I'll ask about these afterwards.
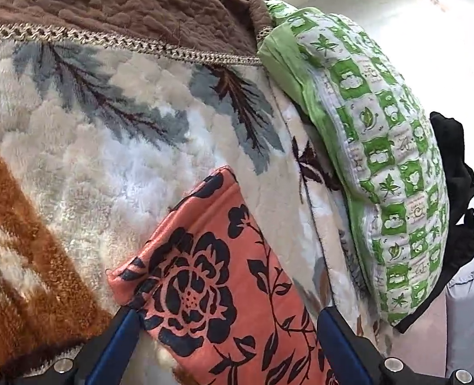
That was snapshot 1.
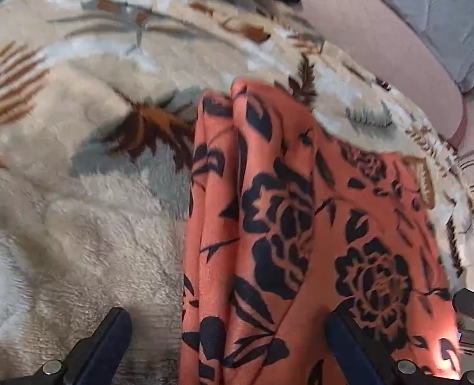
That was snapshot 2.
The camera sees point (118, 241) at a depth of 11.8 centimeters.
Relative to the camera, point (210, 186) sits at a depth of 12.6 centimeters.
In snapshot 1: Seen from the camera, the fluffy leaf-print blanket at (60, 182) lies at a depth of 10.0 centimeters.
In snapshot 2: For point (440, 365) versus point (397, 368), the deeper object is point (440, 365).
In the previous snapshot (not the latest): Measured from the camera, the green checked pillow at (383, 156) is 29.8 centimeters away.
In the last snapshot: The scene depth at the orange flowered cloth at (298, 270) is 10.6 centimeters.
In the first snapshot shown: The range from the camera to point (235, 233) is 18.3 centimeters.
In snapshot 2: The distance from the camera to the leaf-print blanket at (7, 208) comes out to 8.9 centimeters.
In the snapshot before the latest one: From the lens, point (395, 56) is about 65.4 centimeters away.
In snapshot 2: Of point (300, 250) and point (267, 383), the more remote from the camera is point (300, 250).
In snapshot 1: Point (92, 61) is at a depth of 13.0 centimeters.
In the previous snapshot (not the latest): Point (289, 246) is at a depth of 25.7 centimeters.
